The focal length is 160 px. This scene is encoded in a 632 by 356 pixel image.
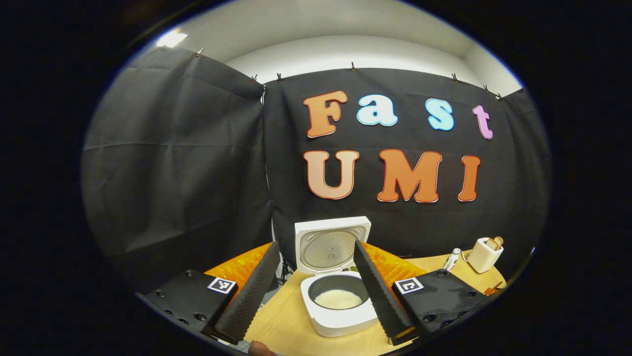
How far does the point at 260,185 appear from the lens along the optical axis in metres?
1.03

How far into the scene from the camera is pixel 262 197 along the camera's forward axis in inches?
41.24

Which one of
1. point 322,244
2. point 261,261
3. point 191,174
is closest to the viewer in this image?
point 261,261

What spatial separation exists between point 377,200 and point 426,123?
0.58 metres

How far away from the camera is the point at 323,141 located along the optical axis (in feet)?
3.02

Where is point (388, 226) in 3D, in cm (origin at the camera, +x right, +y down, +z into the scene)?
(43.1, 31.1, 81.3)

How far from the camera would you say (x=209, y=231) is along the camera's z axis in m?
0.61

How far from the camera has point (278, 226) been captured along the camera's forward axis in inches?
44.23

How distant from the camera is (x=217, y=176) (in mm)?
703

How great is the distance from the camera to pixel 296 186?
1058 mm

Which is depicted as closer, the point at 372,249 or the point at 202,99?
the point at 372,249

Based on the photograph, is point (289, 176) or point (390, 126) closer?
point (390, 126)

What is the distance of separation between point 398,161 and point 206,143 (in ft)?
3.29

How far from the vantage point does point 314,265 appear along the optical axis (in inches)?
18.93

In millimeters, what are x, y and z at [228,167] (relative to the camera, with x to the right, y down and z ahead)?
(-475, -73, 773)

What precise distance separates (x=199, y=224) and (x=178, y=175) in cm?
27.6

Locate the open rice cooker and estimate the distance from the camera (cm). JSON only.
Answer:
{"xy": [338, 277], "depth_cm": 48.6}

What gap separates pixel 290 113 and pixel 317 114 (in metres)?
0.21
